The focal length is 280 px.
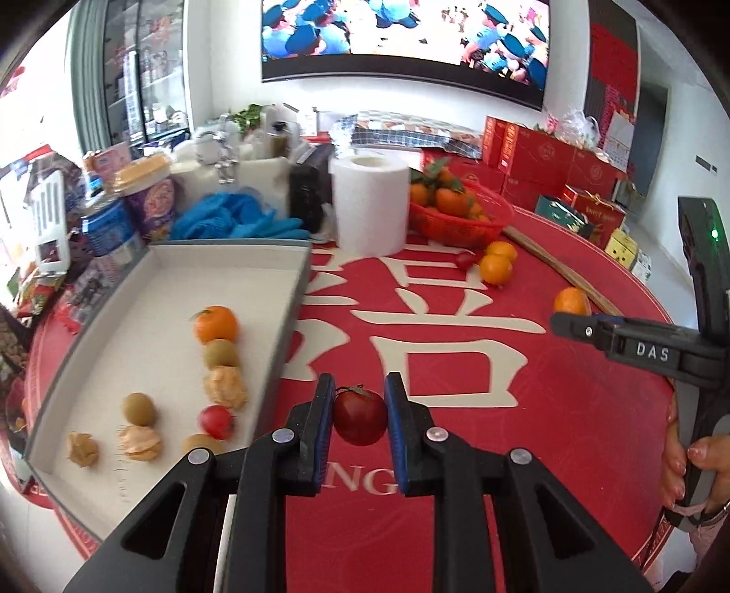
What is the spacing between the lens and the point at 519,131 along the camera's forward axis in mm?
1013

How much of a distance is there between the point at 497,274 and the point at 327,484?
0.243m

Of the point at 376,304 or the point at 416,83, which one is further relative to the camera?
the point at 416,83

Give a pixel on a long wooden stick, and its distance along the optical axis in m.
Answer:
(561, 269), 0.300 m

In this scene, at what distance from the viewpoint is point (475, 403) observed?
181 mm

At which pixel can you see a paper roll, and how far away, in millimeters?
[370,205], 262 millimeters

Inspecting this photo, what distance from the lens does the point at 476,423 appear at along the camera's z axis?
0.559ft

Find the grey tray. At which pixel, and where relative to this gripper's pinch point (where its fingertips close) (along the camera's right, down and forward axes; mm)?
[292,315], offset (-50, -32, 83)

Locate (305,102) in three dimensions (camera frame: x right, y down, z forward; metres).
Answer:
(-0.354, -1.392, 1.469)

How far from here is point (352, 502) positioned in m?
0.134

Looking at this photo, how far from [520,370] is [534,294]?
11.6 centimetres

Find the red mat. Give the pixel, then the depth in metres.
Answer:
[570, 411], 0.170 metres

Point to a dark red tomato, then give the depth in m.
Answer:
(361, 416), 0.105 m

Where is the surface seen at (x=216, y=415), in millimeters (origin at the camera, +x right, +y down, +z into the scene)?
(-84, 62, 145)

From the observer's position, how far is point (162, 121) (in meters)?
1.330

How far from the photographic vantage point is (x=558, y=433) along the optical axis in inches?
6.22

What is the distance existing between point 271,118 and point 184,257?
18.8cm

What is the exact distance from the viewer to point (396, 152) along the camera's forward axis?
1393 mm

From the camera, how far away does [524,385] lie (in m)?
0.191

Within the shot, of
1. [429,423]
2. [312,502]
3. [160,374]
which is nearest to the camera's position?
[429,423]

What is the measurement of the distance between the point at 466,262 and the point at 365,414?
0.757ft

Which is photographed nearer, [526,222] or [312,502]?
[312,502]
